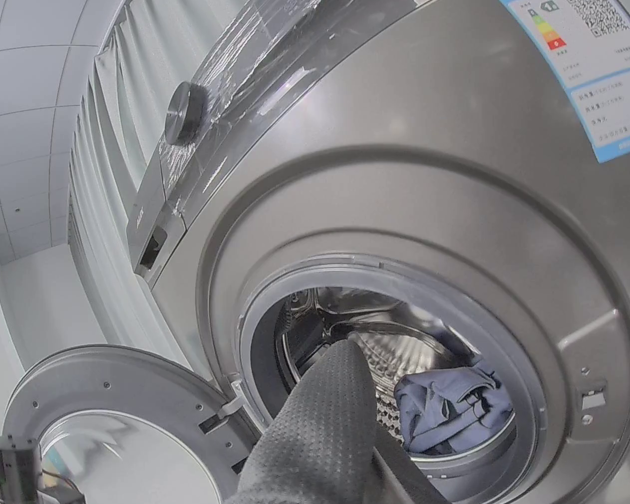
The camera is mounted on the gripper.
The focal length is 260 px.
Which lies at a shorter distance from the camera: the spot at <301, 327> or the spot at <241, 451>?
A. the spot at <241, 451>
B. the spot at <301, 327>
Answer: A.
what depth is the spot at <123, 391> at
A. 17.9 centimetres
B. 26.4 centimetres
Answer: B.
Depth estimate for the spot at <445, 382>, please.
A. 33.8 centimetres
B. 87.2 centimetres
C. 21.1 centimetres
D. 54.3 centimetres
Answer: A.
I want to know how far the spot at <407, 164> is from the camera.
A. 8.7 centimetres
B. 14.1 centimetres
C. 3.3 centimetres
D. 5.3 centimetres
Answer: B.
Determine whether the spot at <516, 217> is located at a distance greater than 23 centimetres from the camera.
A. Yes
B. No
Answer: B.
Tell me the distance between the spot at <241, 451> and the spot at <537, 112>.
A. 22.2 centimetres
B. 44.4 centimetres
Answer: B.
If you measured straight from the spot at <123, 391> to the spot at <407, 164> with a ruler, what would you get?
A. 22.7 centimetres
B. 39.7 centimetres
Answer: B.
